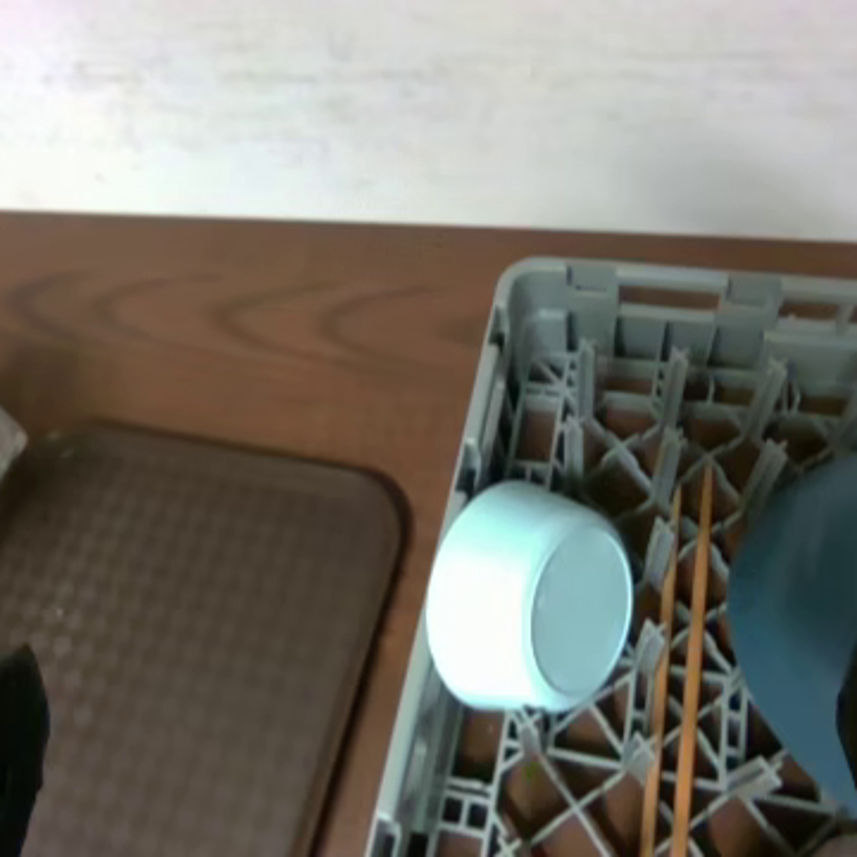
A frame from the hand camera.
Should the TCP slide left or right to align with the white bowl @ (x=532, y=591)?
right
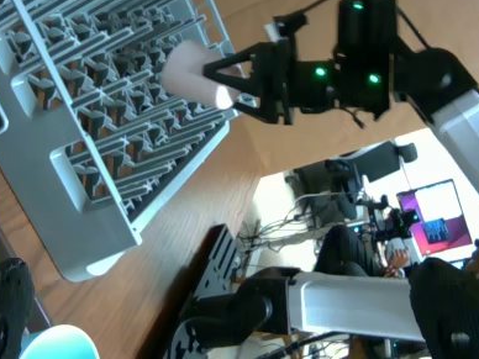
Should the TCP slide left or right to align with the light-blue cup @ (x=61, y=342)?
left
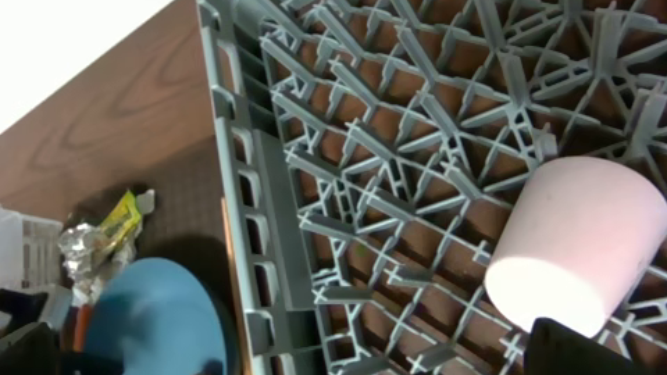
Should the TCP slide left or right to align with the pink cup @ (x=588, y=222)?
right
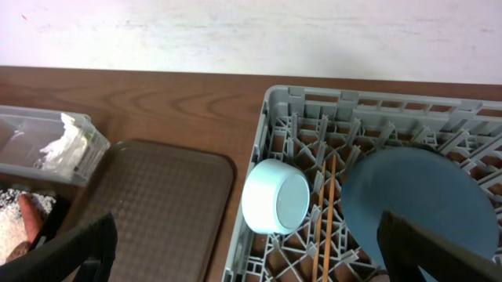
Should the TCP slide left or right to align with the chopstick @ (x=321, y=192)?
right
